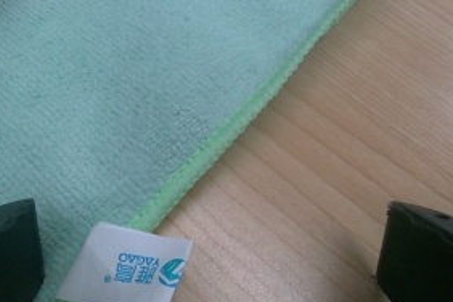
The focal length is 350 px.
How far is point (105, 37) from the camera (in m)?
0.12
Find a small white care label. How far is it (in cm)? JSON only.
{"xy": [124, 273], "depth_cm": 8.8}
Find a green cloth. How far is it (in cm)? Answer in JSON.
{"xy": [71, 103], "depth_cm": 11.4}
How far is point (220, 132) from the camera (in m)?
0.11
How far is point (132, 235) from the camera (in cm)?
8.5
